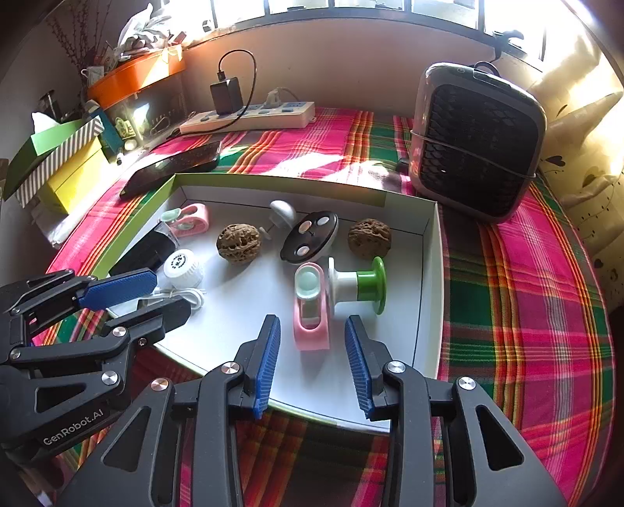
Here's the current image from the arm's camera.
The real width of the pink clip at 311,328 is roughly 1.7cm.
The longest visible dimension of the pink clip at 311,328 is 4.7cm.
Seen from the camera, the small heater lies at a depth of 13.1cm.
